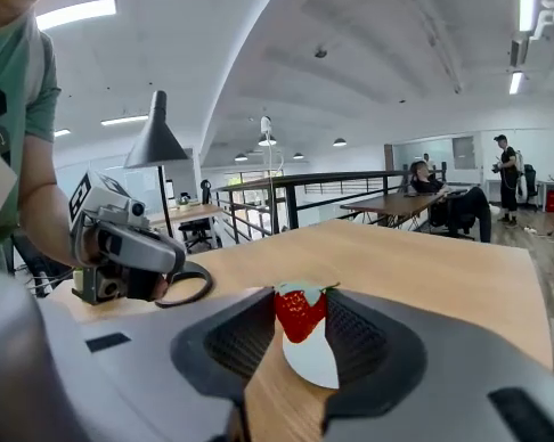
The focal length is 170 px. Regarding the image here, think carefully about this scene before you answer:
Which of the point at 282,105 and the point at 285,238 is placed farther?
the point at 282,105

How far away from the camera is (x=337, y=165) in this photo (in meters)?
6.63

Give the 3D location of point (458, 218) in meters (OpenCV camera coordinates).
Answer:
(2.108, 0.010, 1.370)

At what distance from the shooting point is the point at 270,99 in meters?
4.48

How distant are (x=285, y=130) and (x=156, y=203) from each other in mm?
5239

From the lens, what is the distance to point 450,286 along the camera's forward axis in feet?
0.71

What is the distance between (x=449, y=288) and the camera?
8.37 inches

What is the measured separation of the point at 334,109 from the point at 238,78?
5081 millimetres

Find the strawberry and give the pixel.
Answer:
(301, 312)

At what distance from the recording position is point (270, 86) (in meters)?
3.78

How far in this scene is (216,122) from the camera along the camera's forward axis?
8.854 ft

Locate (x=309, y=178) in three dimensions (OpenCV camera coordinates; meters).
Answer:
(0.238, -0.318, 1.236)

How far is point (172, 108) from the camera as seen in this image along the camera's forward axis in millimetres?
4086

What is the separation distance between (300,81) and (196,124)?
3238 millimetres

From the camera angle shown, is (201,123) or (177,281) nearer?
(177,281)

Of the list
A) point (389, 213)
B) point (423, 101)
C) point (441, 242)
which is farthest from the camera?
point (423, 101)

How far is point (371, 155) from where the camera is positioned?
569.3 cm

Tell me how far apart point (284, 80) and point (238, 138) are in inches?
133.39
